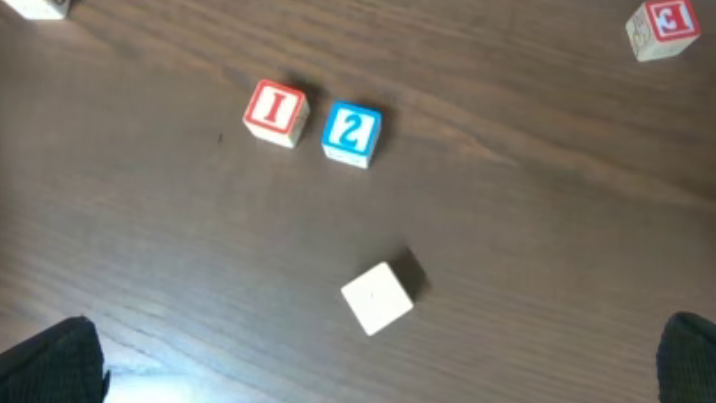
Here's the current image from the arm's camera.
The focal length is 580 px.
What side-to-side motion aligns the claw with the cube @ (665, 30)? right 18.4 centimeters
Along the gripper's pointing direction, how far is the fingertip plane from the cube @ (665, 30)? 29.0 centimeters
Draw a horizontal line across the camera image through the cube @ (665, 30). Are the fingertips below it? yes
